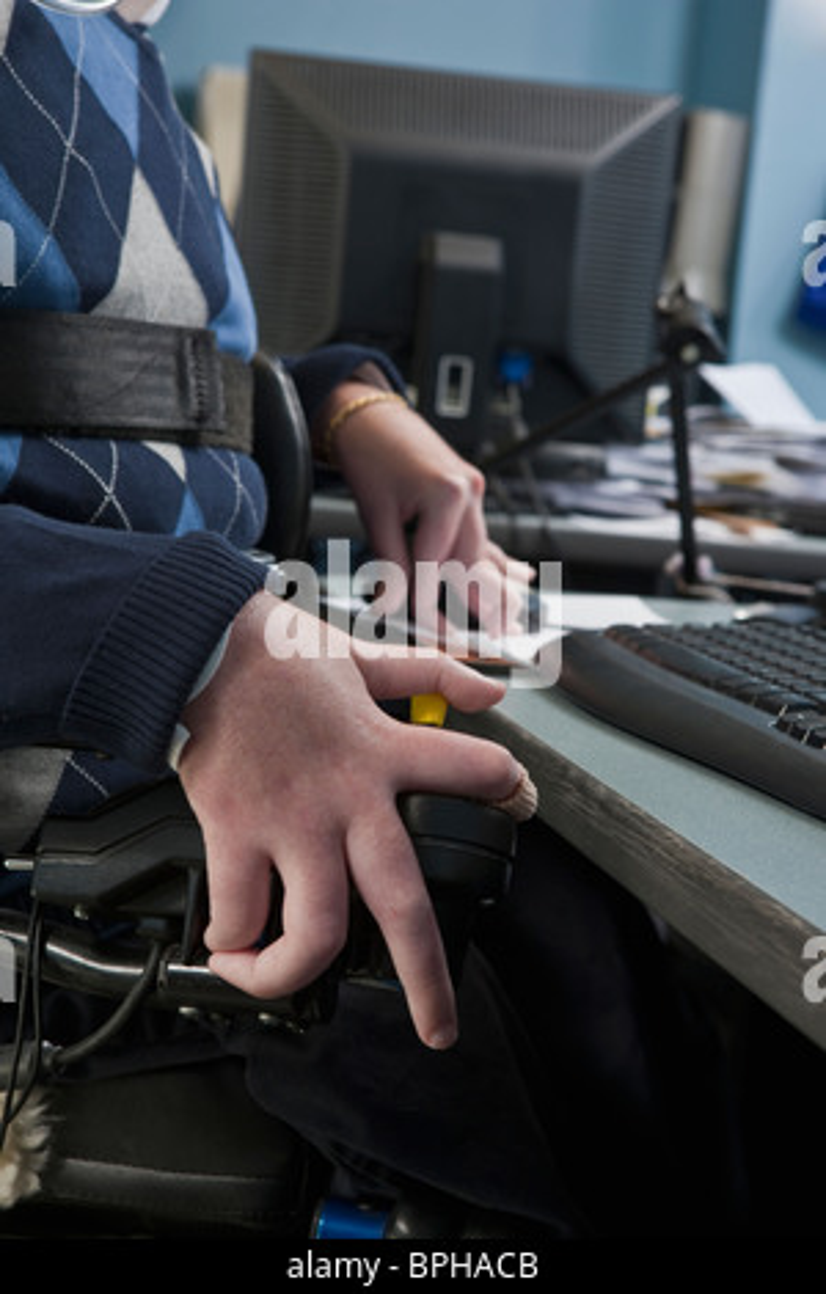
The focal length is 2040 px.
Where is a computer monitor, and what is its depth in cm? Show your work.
Location: (458, 232)
Edges: (249, 155), (651, 304)
Apparent span = √((651 - 249)² + (304 - 155)²) = 429 px
Actual span ≈ 40.0 cm
Depth = focal length × actual span / apparent span = 2040 × 40.0 / 429 = 190.2 cm
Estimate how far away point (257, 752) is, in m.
0.801
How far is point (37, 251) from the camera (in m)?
0.964
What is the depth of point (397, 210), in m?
1.894
